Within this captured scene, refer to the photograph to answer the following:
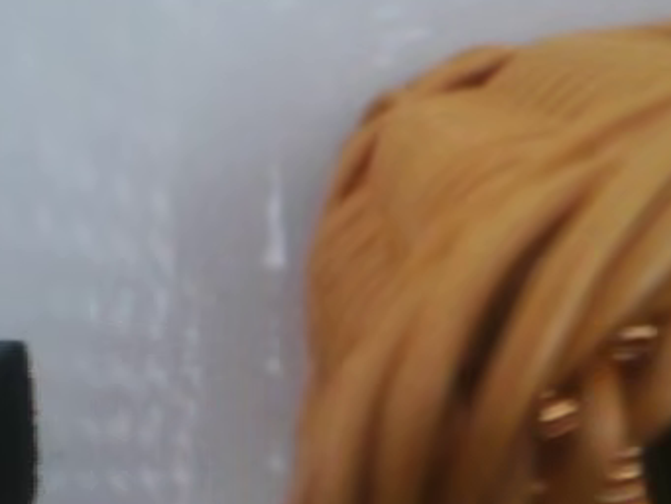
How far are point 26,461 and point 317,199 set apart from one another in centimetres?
5.8

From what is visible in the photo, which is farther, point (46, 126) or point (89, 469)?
point (89, 469)

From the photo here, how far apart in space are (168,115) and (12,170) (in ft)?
0.072

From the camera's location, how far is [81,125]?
0.137 meters

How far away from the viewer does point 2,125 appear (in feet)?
0.436

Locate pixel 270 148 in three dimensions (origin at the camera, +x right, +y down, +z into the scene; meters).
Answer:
(-0.010, -0.015, 0.149)

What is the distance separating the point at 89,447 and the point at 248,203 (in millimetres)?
48

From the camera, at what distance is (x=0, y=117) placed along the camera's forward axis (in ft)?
0.434

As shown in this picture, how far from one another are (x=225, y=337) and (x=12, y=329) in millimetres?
33

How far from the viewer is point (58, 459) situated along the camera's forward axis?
164 mm

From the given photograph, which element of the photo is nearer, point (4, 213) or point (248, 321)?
point (4, 213)

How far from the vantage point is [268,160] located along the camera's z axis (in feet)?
0.492

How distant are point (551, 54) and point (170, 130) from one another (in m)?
0.057

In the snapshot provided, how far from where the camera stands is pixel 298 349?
6.71 inches

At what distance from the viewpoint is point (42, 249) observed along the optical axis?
0.144 metres

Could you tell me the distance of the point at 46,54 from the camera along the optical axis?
0.130 m

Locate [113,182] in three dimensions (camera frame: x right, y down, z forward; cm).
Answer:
(-3.1, -1.0, 14.3)

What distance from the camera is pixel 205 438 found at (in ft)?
0.566

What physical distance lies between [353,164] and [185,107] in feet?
0.085

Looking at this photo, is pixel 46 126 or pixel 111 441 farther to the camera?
pixel 111 441

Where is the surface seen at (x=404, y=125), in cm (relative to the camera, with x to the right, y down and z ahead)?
(0.9, -1.7, 13.8)
